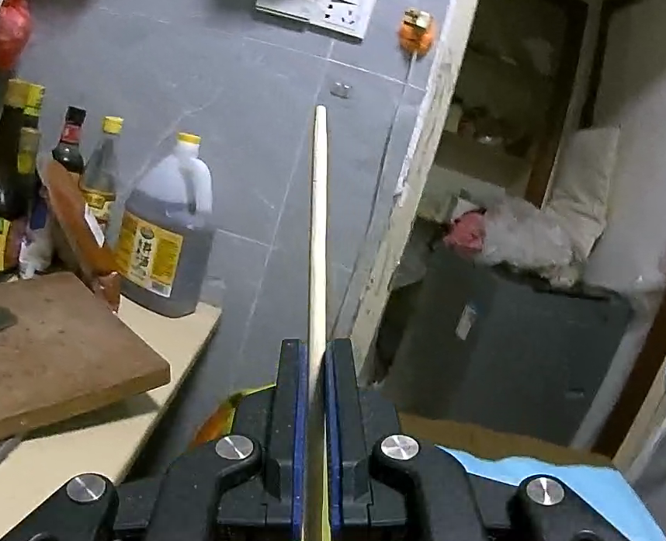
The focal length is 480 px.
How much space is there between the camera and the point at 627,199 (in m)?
1.37

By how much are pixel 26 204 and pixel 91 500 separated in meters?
0.62

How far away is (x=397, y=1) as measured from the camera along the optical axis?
25.24 inches

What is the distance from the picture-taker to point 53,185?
489 mm

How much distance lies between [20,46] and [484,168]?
6.078ft

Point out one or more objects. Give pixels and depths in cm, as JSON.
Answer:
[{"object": "tabletop", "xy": [121, 437], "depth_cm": 37.4}]

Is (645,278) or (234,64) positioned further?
(645,278)

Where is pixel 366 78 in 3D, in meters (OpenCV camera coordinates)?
(0.053, -0.285, 0.671)

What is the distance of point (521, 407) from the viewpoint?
4.034ft

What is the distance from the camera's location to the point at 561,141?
6.040 ft

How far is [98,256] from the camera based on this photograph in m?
0.57

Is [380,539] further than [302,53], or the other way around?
[302,53]

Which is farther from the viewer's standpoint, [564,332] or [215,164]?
[564,332]

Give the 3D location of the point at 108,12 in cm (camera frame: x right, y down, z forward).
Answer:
(-36.2, -41.3, 62.5)

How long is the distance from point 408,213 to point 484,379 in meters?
0.65

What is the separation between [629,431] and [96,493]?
1157mm

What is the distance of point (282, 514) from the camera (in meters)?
0.07

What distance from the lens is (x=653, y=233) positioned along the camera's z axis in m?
1.19
